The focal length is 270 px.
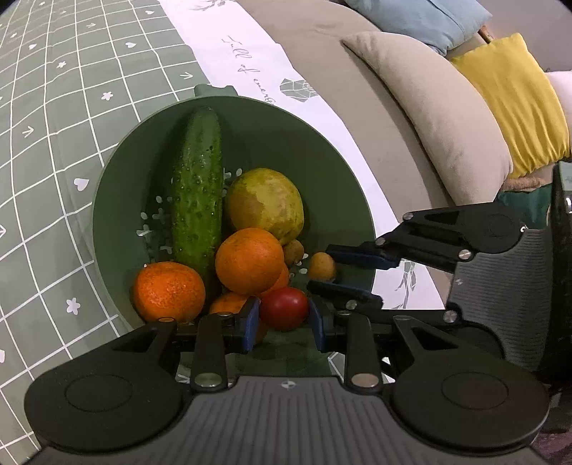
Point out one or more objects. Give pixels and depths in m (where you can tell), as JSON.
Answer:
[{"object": "green colander bowl", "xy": [150, 150], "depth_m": 0.162}, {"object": "red tomato", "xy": [284, 307], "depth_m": 0.141}, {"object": "green checked tablecloth", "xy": [53, 142]}, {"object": "cucumber", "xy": [198, 193], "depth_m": 0.165}, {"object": "yellow-green pear", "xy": [266, 204], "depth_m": 0.191}]

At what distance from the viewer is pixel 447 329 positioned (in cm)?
11.4

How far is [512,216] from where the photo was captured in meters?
0.120

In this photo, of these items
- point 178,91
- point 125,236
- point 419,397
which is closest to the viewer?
point 419,397

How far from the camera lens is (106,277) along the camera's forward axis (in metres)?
0.112

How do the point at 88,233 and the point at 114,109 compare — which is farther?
the point at 114,109

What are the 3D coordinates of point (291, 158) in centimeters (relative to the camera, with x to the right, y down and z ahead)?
(0.3, -6.9, 22.2)

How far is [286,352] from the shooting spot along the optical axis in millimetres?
163

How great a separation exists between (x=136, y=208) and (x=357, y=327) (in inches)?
6.86

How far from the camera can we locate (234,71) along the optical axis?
292 mm

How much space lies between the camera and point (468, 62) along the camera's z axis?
0.532m

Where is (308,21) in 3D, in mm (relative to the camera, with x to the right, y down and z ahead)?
(44, -453, 418)

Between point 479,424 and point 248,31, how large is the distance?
492 millimetres

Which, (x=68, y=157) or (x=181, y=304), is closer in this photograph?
(x=181, y=304)

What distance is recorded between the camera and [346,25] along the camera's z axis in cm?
47.8

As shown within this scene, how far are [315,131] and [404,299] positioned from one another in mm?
233

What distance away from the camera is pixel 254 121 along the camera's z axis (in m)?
0.197

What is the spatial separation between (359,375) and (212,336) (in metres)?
0.050
